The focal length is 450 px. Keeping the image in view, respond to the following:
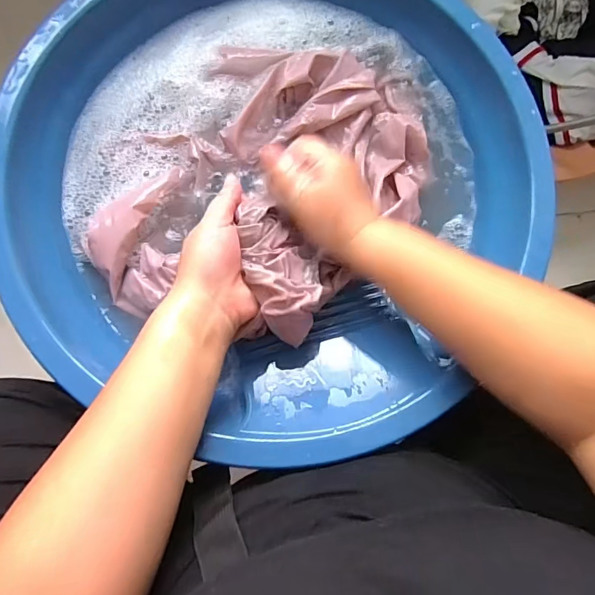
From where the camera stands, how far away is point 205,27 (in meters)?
0.46

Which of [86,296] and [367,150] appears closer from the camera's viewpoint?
[86,296]

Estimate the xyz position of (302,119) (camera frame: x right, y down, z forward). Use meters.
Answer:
(0.005, -0.184, 0.451)

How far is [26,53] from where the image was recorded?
38.8 cm

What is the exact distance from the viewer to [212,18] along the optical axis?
463 millimetres

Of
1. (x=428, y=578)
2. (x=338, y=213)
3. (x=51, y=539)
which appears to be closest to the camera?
(x=428, y=578)

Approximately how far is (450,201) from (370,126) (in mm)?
117

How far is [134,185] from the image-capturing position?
43.8 centimetres

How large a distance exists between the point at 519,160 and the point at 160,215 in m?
0.35

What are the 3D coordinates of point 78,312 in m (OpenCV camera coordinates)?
(-0.194, 0.012, 0.396)

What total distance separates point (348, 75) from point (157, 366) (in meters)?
0.36

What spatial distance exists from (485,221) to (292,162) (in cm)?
21.5

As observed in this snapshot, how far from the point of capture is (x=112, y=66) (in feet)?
1.48

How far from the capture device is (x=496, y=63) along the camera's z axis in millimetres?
418

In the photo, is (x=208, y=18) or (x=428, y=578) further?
(x=208, y=18)

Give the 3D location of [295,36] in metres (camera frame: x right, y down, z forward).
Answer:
(-0.002, -0.278, 0.460)

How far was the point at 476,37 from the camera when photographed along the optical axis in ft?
1.39

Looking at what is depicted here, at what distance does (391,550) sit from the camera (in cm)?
22.4

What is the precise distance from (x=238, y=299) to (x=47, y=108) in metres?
0.27

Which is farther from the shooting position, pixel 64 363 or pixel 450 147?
pixel 450 147

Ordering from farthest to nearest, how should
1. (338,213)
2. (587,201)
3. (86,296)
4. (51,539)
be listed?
(587,201) > (86,296) > (338,213) > (51,539)

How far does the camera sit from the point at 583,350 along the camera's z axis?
0.28 m

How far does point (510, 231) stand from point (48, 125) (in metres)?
0.44
